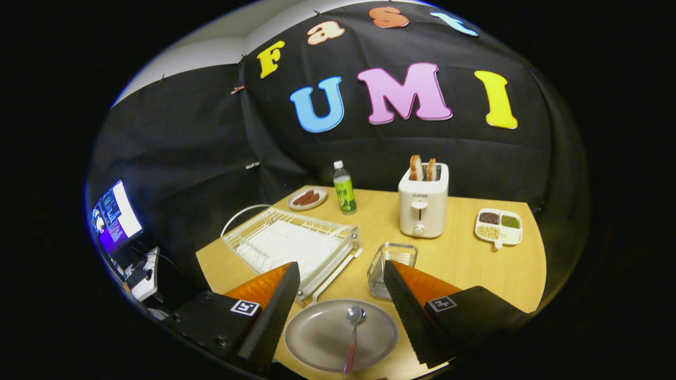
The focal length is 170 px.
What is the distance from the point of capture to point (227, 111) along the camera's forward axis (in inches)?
34.03

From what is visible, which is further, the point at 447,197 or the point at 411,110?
the point at 411,110

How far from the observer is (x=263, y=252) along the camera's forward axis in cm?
48.8

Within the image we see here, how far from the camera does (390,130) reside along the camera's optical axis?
2.168 ft

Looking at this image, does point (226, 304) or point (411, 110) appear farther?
point (411, 110)

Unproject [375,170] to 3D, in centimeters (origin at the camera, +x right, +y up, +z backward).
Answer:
(15.4, 14.2, -79.4)

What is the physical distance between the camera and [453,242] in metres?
0.368

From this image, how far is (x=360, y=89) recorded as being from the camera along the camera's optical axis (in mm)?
613

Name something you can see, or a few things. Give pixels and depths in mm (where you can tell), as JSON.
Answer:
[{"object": "grey plate", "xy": [322, 338]}, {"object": "small clear basket", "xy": [378, 275]}, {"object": "white wire dish rack", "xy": [291, 246]}, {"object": "wooden table", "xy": [465, 258], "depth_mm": 306}, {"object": "metal spoon", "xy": [352, 332]}, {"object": "green bottle", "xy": [344, 189], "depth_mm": 577}]

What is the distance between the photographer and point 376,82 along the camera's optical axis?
1.838ft

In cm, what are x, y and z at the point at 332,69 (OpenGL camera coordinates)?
(-4.7, 69.6, -60.1)

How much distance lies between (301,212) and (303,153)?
431 millimetres

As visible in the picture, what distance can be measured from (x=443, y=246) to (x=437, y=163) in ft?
0.963

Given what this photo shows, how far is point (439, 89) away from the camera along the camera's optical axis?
1.511 feet

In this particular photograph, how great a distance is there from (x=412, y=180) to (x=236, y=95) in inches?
53.92

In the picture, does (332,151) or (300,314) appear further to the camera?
(332,151)

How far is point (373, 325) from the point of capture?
0.719 feet

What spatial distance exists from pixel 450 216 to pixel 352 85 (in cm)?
72.0
